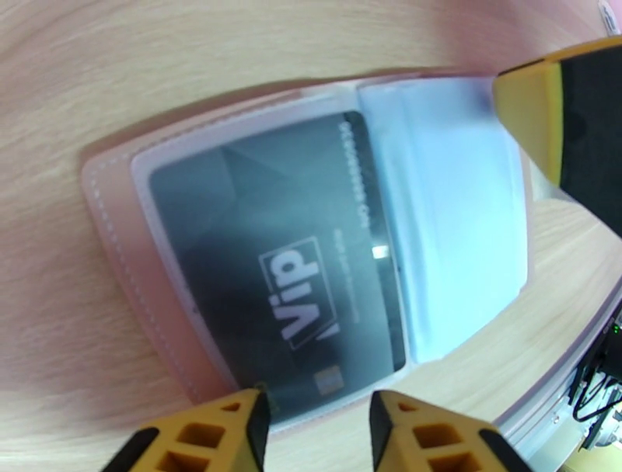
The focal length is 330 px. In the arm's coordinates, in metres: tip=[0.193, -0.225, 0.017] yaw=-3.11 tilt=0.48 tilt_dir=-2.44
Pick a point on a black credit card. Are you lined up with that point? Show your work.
Black credit card: at (288, 264)
Spot straight below the gripper: (314, 392)
Offset right in the picture ≈ -0.009 m
Offset up in the picture ≈ 0.043 m
Picture right, in the arm's axes = (cos(yaw), sin(yaw)) = (cos(-3.11), sin(-3.11)) = (-1.000, -0.032)
Picture up, in the arm's axes = (-sin(yaw), cos(yaw)) = (0.032, -1.000)
Move = offset right × picture right + offset up × picture up = -0.009 × (-1.000, -0.032) + 0.043 × (0.032, -1.000) = (0.010, -0.043) m
New position = tip + move = (0.193, -0.225) + (0.010, -0.043) = (0.203, -0.268) m
Length of the move = √(0.010² + (-0.043)²) = 0.044 m
Lined up (within 0.02 m)? 0.044 ≥ 0.02, so no
